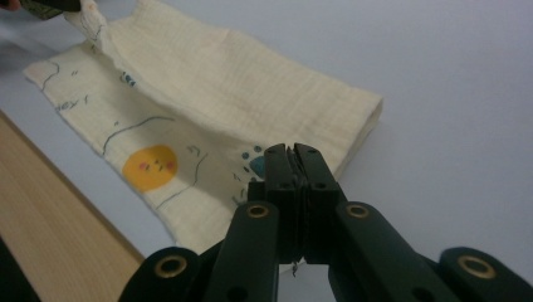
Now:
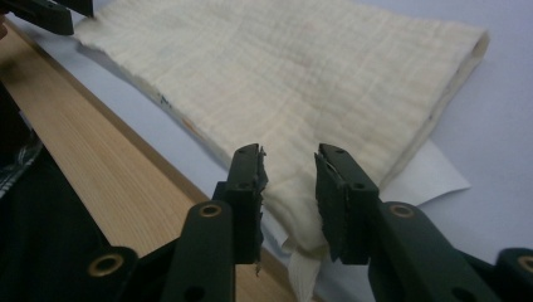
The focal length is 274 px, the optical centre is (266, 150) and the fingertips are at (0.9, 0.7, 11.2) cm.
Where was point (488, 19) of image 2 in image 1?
[383, 92]
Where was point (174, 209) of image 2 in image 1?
[109, 260]
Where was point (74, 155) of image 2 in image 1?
[7, 203]
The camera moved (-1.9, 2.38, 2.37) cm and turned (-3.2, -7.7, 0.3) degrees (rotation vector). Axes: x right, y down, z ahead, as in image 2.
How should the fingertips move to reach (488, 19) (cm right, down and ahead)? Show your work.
In image 1: (383, 92)
Lens distortion: small
Corrected for the turn = (383, 92) rotated by (3.2, 7.7, -0.3) degrees = (431, 70)
Disparity in x = 431 - 488 = -57 px
Pixels from centre = 431 - 266 = 165 px
Depth = (focal length · move right - pixels from centre · move ahead) / disparity = (274 · (-1.9) - 165 · 2.37) / (-57) = (-520.6 - 391.05) / (-57) = -911.65 / (-57) = 16.0 cm
Right of the camera = (x - centre x) · depth / focal length = (488 - 266) · 16.0 / 274 = 13.0 cm
Down from the camera = (y - centre y) · depth / focal length = (19 - 150) · 16.0 / 274 = -7.6 cm
From the fingertips = (right, down, depth) - fingertips = (13.0, -7.6, 16.0) - (0.9, 0.7, 11.2) = (12.1, -8.3, 4.8) cm
Would the fingertips close on that exact spot? no
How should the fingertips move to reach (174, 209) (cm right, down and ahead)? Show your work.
In image 1: (109, 260)
Lens distortion: small
Corrected for the turn = (109, 260) rotated by (3.2, 7.7, -0.3) degrees = (158, 237)
Disparity in y = 237 - 209 = 28 px
Pixels from centre = 237 - 150 = 87 px
Depth = (focal length · move down - pixels from centre · move ahead) / disparity = (274 · 2.38 - 87 · 2.37) / 28 = (652.12 - 206.19) / 28 = 445.93 / 28 = 15.9 cm
Right of the camera = (x - centre x) · depth / focal length = (174 - 266) · 15.9 / 274 = -5.3 cm
Down from the camera = (y - centre y) · depth / focal length = (209 - 150) · 15.9 / 274 = 3.4 cm
From the fingertips = (right, down, depth) - fingertips = (-5.3, 3.4, 15.9) - (0.9, 0.7, 11.2) = (-6.2, 2.7, 4.7) cm
Would the fingertips close on that exact spot? no
